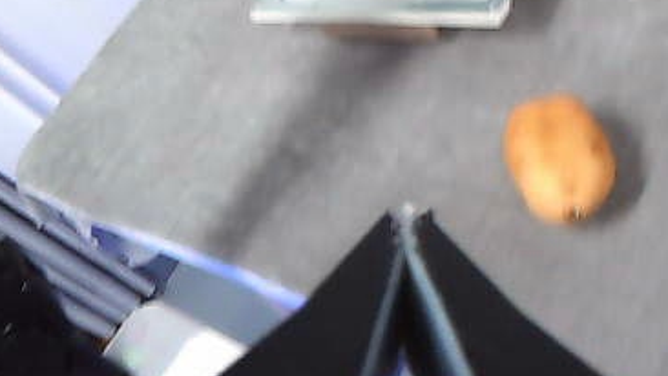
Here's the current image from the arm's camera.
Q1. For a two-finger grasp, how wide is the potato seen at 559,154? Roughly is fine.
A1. 0.06 meters

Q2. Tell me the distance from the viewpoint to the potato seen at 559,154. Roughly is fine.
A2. 0.49 meters

